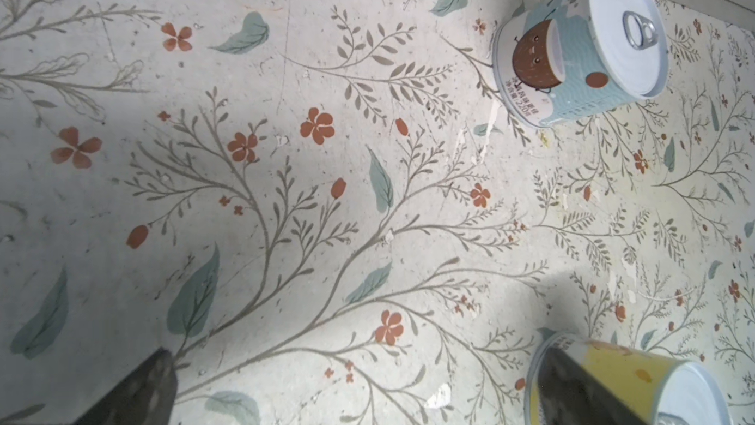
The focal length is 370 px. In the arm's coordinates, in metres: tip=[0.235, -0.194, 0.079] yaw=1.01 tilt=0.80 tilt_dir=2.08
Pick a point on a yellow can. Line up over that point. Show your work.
Yellow can: pixel (691, 405)
Spot straight below the gripper: (279, 324)
Offset right in the picture ≈ 0.185 m
Offset up in the picture ≈ -0.040 m
Picture right, in the arm's axes = (cos(yaw), sin(yaw)) = (cos(1.01), sin(1.01)) = (0.532, 0.847)
Picture up, in the arm's axes = (-sin(yaw), cos(yaw)) = (-0.847, 0.532)
Move = offset right · picture right + offset up · picture up = 0.185 · (0.532, 0.847) + (-0.040) · (-0.847, 0.532) = (0.132, 0.135) m
New position = tip + move = (0.235, -0.194) + (0.132, 0.135) = (0.367, -0.059) m
Distance to move = √(0.132² + 0.135²) = 0.189 m
Already lined up (within 0.02 m)? 0.189 ≥ 0.02, so no
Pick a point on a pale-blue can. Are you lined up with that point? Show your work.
Pale-blue can: pixel (578, 47)
Spot straight below the gripper: (279, 324)
Offset right in the picture ≈ 0.135 m
Offset up in the picture ≈ 0.122 m
Picture right, in the arm's axes = (cos(yaw), sin(yaw)) = (cos(1.01), sin(1.01)) = (0.532, 0.847)
Picture up, in the arm's axes = (-sin(yaw), cos(yaw)) = (-0.847, 0.532)
Move = offset right · picture right + offset up · picture up = 0.135 · (0.532, 0.847) + 0.122 · (-0.847, 0.532) = (-0.032, 0.179) m
New position = tip + move = (0.235, -0.194) + (-0.032, 0.179) = (0.203, -0.015) m
Distance to move = √((-0.032)² + 0.179²) = 0.182 m
Lined up (within 0.02 m)? 0.182 ≥ 0.02, so no
